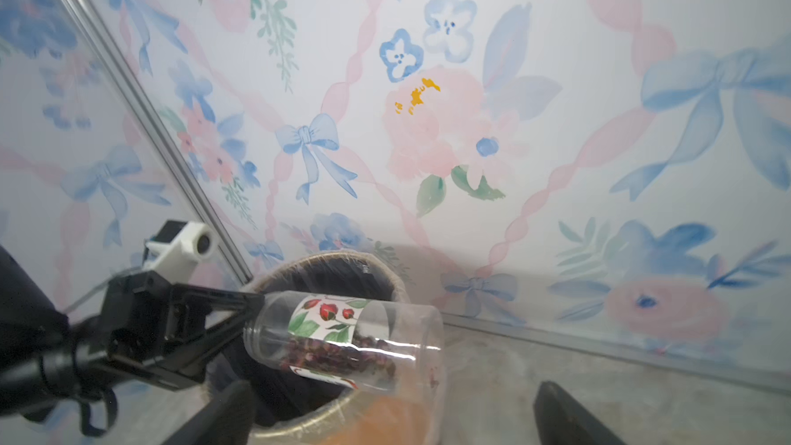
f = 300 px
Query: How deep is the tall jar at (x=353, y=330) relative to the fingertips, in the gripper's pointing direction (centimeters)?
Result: I'd say 11.4 centimeters.
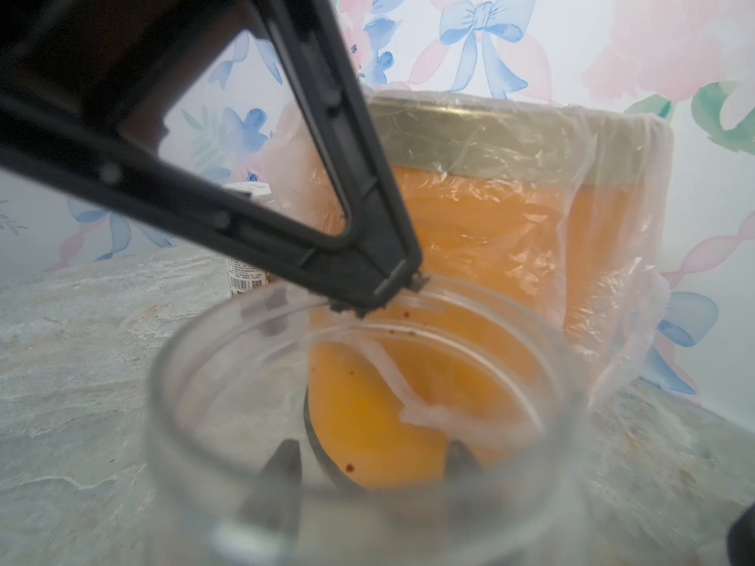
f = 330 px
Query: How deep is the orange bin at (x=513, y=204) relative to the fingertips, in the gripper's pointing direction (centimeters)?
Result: I'd say 8.5 centimeters.
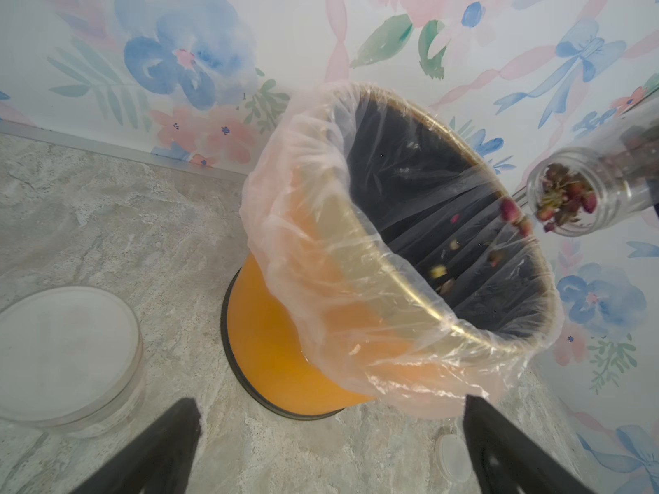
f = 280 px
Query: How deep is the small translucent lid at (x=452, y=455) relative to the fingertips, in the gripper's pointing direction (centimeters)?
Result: I'd say 17.3 centimeters.
